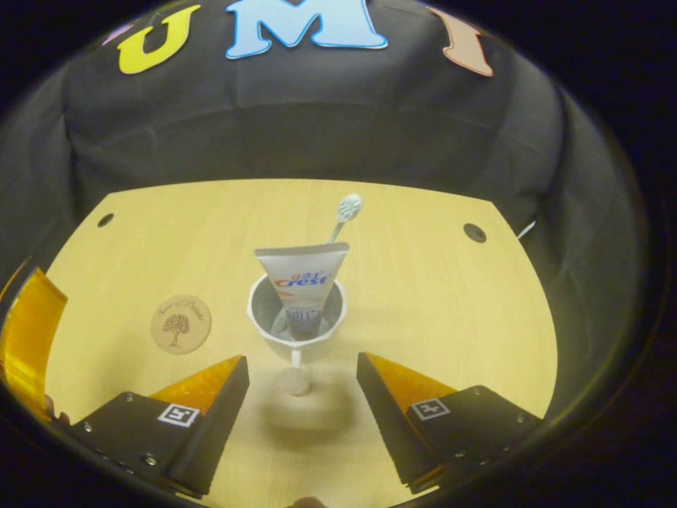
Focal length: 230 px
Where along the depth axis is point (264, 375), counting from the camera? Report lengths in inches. Roughly 7.7 in from the viewpoint.
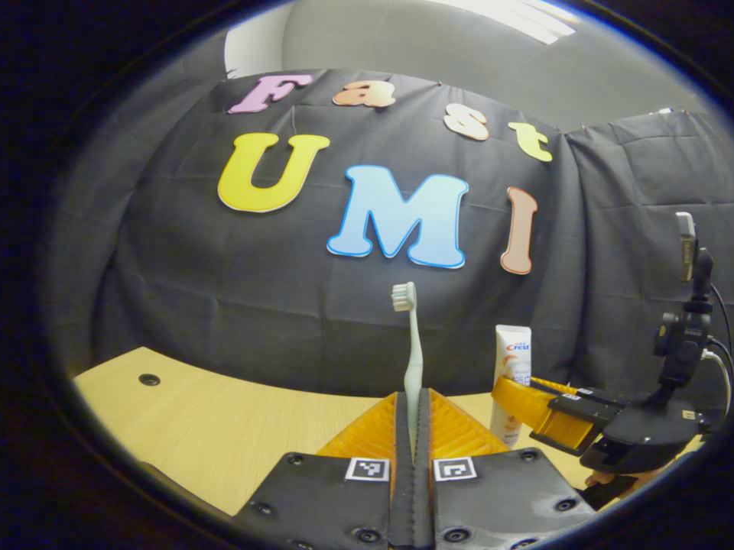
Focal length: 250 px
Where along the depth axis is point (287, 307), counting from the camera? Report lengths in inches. Roughly 26.1 in from the viewpoint.
